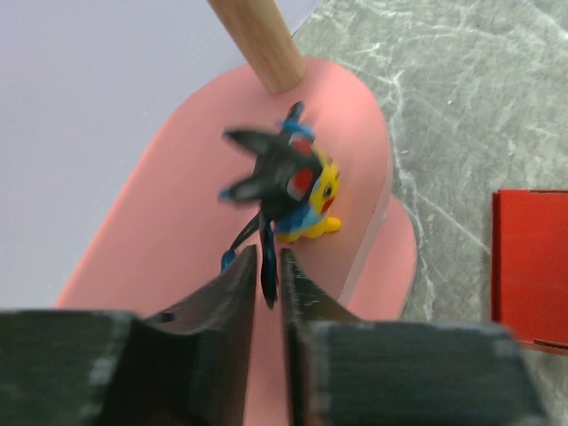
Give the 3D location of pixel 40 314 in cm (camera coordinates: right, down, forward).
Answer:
(-2.5, 1.0, 3.5)

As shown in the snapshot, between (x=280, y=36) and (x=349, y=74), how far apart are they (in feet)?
0.147

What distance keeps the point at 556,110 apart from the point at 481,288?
0.637 ft

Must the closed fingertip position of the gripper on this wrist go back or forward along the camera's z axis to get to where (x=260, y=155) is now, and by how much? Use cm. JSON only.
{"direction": "back", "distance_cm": 3.1}

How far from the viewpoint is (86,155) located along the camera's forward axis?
39.8 centimetres

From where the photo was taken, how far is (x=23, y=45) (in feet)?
1.030

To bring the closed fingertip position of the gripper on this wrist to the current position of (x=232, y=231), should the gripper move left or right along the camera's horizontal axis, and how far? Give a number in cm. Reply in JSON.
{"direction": "left", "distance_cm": 2.2}

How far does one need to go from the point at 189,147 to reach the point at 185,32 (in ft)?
0.869

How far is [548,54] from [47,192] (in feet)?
1.837

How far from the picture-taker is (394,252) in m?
0.319

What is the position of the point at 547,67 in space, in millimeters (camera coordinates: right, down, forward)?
(274, -154, 357)

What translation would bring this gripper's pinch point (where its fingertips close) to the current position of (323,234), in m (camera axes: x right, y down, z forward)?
(0.026, -0.008, 0.020)

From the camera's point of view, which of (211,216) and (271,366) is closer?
(271,366)

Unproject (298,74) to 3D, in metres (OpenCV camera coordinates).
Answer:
(0.010, -0.086, 0.213)

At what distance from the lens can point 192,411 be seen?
0.064m

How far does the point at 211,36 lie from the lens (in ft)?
1.473

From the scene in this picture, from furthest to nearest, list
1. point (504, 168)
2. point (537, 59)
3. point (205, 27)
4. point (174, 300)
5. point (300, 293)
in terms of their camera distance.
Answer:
1. point (205, 27)
2. point (537, 59)
3. point (504, 168)
4. point (174, 300)
5. point (300, 293)

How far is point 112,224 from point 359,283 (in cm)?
21.3

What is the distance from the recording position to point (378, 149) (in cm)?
17.6

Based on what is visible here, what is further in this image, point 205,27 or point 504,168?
point 205,27

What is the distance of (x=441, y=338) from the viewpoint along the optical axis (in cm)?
3.3

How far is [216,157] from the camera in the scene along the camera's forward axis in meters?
0.220

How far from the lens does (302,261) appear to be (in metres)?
0.168

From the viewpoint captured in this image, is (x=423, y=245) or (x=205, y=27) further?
(x=205, y=27)

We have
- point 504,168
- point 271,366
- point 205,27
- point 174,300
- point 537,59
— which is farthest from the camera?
point 205,27

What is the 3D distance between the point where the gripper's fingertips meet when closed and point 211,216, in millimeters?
65

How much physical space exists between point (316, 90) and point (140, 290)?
157 millimetres
